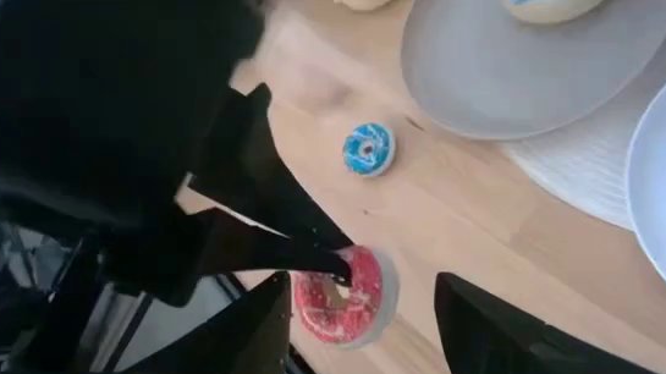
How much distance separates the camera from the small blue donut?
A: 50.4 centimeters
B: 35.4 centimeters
B
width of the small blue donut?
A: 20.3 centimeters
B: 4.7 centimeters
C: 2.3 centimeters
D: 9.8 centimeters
B
